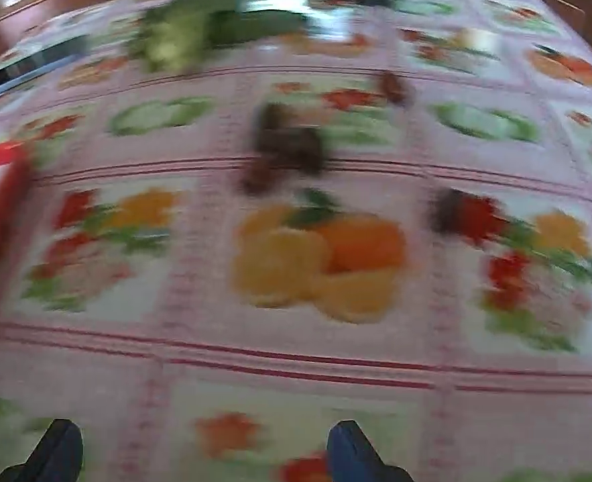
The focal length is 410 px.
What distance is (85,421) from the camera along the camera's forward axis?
0.481ft

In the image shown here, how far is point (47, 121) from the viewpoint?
321 mm

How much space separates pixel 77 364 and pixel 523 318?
8.32 inches

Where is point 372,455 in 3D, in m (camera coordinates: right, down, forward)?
(0.021, 0.050, 0.090)

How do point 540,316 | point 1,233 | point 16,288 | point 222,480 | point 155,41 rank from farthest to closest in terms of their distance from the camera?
point 155,41, point 1,233, point 16,288, point 540,316, point 222,480

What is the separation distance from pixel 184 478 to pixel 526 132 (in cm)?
29.8

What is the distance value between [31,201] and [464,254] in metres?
0.274

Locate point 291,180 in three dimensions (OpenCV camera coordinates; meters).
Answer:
(-0.002, -0.034, 0.232)

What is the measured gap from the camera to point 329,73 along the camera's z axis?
1.020 ft

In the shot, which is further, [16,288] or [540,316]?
[16,288]

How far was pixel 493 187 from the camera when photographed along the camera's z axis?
0.223m

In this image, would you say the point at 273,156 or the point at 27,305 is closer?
the point at 27,305

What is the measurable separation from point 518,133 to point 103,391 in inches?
11.84

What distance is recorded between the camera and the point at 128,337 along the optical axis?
173 millimetres

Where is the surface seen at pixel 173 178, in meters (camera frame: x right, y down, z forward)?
(-0.072, -0.039, 0.241)

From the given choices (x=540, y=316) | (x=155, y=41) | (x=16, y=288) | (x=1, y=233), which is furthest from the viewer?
(x=155, y=41)

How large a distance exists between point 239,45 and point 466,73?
0.203m

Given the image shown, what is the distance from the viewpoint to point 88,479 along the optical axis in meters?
0.130

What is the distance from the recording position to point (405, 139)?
252 mm

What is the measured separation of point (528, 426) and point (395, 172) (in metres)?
0.149

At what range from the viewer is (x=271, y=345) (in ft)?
0.554

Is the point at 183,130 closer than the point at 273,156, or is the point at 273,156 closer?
the point at 273,156

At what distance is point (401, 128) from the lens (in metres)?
0.260
